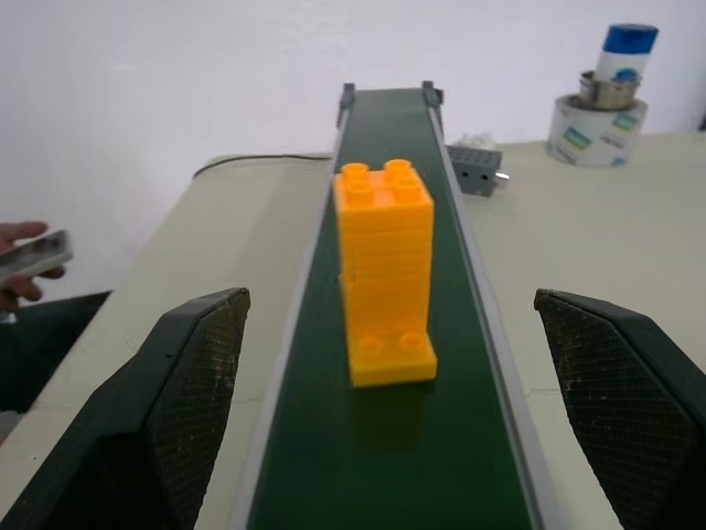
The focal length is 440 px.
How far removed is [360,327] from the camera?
14.8 cm

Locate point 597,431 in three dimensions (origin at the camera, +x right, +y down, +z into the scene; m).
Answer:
(0.043, 0.029, 0.078)

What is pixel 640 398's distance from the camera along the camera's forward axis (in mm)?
67

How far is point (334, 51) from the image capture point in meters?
0.665

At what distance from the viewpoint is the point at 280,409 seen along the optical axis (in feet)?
0.485

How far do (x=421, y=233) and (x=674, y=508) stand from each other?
0.084m

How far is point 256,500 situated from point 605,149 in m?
0.500

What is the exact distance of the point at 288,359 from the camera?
0.544 feet

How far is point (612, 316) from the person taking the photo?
2.97 inches

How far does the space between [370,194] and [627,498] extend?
89 millimetres

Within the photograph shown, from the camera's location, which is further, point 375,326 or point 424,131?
point 424,131

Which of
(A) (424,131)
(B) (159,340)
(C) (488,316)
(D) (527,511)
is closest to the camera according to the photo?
(B) (159,340)

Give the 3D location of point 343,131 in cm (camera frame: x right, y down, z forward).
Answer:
(-1.1, -13.1, 42.4)

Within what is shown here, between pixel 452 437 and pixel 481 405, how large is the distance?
1.7 cm

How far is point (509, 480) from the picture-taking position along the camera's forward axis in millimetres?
123

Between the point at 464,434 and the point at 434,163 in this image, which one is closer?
the point at 464,434

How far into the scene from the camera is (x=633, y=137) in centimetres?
47.2

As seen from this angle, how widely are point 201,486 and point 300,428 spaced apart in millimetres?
71

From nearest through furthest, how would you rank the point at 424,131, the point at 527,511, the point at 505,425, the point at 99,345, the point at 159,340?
the point at 159,340 → the point at 527,511 → the point at 505,425 → the point at 99,345 → the point at 424,131

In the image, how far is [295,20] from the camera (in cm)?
63.0

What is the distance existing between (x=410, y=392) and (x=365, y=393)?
0.015 metres

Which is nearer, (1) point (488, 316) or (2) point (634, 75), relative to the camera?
(1) point (488, 316)

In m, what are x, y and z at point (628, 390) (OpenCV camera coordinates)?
(0.044, 0.020, 0.070)
